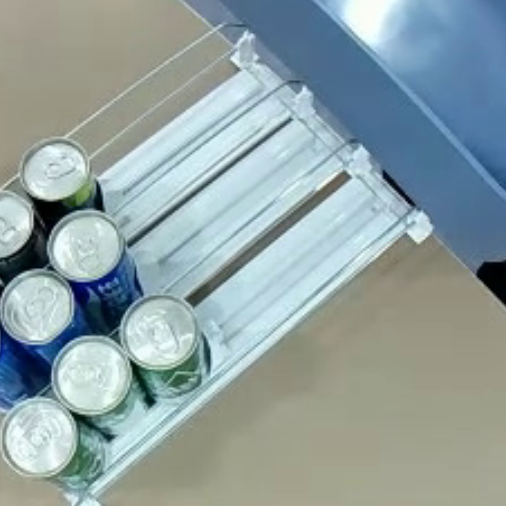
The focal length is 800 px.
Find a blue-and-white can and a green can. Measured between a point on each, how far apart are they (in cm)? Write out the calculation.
Blue-and-white can: pixel (90, 254), depth ≈ 53.0 cm
Green can: pixel (164, 343), depth ≈ 51.5 cm
Gap in the image plane ≈ 7.9 cm
Depth gap = 53.0 − 51.5 = 1.5 cm
Distance = √(gap in the image plane² + depth gap²) = √(7.9² + 1.5²) = 8.0 cm
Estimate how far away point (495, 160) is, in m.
0.472
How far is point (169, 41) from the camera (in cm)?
73.1
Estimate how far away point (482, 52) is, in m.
0.485
